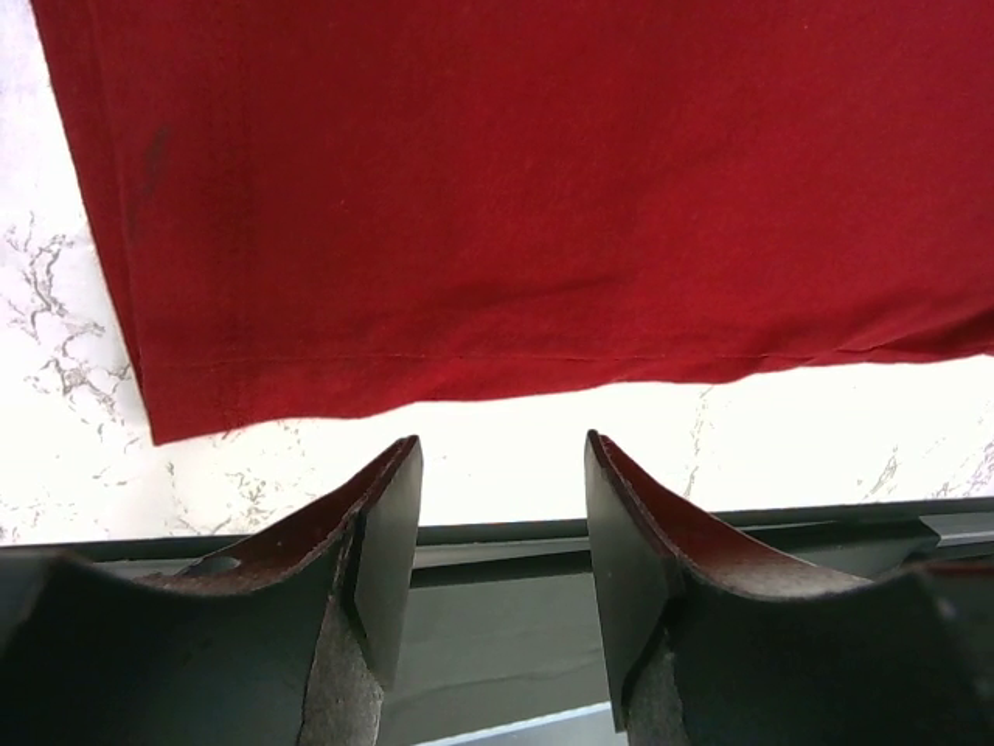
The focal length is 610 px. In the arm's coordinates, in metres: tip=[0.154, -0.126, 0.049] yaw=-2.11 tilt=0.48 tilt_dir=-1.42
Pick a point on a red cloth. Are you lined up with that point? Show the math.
Red cloth: at (364, 209)
Going straight down, the gripper lands at: (446, 366)
Offset right in the picture ≈ -0.018 m
Offset up in the picture ≈ 0.050 m
Picture right, in the arm's axes = (cos(yaw), sin(yaw)) = (cos(-2.11), sin(-2.11)) = (-0.513, -0.858)
Picture up, in the arm's axes = (-sin(yaw), cos(yaw)) = (0.858, -0.513)
Move = offset right × picture right + offset up × picture up = -0.018 × (-0.513, -0.858) + 0.050 × (0.858, -0.513) = (0.052, -0.010) m
New position = tip + move = (0.154, -0.126) + (0.052, -0.010) = (0.206, -0.136) m
Distance to move = √(0.052² + (-0.010)²) = 0.053 m
Lined up (within 0.02 m)? 0.053 ≥ 0.02, so no
